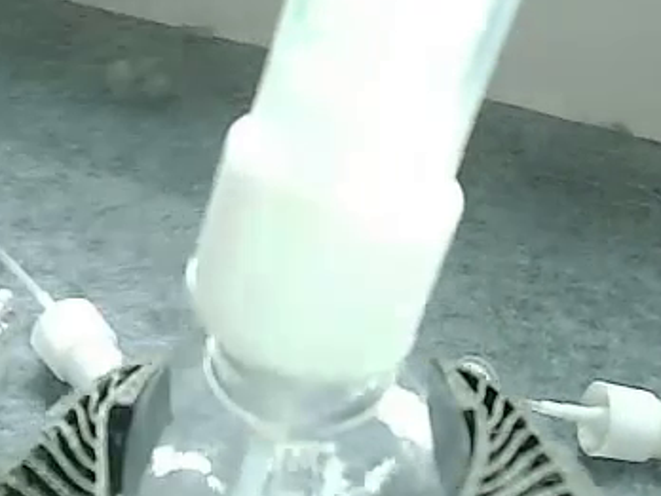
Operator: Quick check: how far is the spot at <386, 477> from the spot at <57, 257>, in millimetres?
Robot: 258 millimetres
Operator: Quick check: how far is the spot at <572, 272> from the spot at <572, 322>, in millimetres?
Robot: 31 millimetres
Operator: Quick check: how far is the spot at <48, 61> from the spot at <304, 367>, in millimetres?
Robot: 416 millimetres
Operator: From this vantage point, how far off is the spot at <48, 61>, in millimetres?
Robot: The camera is 460 millimetres from the spot at <48, 61>.
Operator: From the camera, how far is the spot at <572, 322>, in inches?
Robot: Somewhere near 13.0 inches.
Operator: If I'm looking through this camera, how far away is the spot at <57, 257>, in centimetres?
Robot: Maybe 33.0 centimetres.
